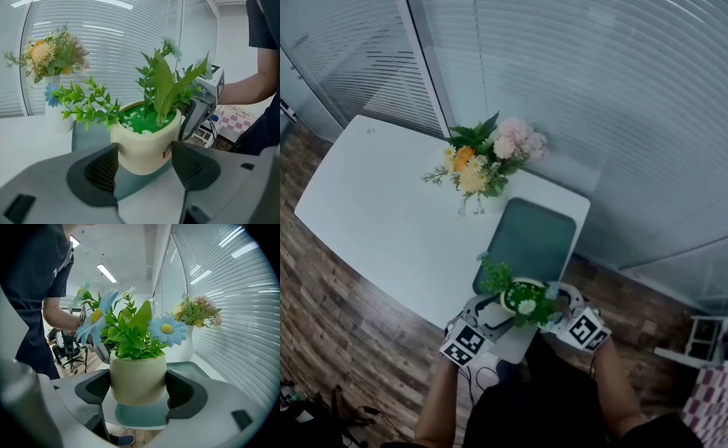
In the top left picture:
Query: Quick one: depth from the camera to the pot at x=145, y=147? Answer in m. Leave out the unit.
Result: 0.079
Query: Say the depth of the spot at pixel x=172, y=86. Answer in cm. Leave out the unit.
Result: 8.6
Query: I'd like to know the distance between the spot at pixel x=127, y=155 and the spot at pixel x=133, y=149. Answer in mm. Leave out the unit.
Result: 15
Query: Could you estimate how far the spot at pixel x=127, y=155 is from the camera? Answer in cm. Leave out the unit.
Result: 9.1
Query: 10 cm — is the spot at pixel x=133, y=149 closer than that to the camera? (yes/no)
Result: Yes
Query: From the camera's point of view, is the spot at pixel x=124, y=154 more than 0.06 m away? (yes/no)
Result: Yes
